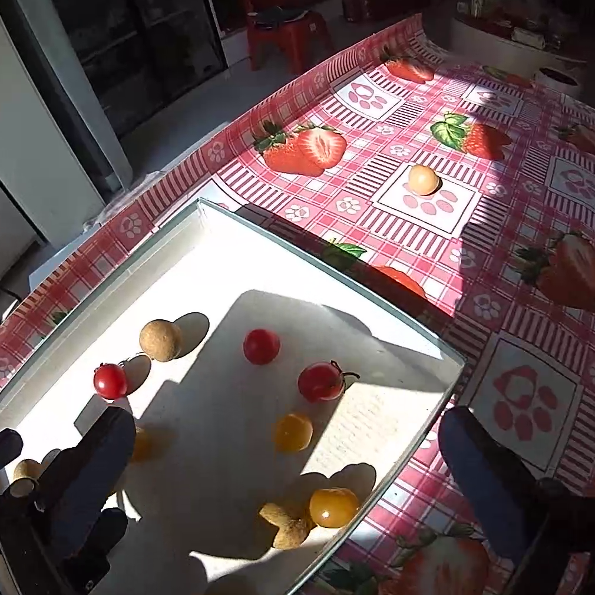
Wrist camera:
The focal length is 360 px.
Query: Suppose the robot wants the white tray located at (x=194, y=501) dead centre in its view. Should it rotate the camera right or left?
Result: left
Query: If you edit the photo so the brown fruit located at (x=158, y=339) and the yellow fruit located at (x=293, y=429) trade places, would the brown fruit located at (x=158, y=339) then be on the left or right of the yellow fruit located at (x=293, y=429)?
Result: right
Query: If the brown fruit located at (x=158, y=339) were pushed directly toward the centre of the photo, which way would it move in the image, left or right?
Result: right
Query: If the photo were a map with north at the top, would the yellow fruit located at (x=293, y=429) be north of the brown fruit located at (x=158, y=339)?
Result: no
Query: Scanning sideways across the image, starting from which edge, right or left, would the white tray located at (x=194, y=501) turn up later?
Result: right
